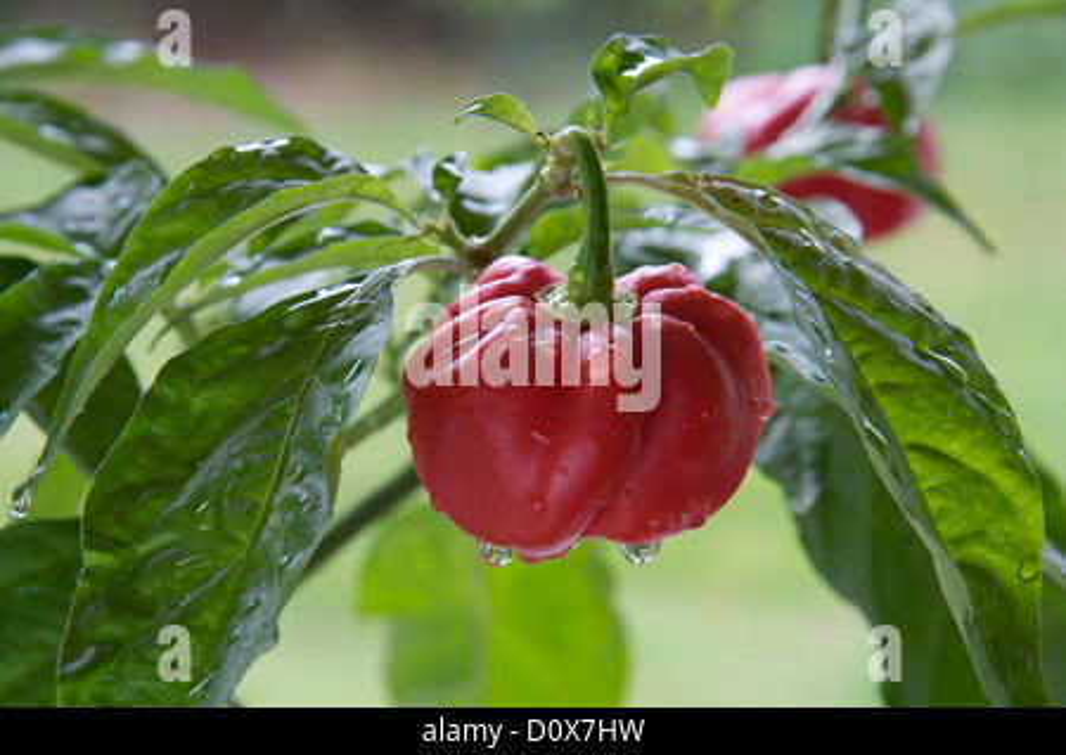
Before I do anything, I need to know how wide the red scotch bonnet pepper located at [583, 413] is. No need to be exact.
=> 4 centimetres.
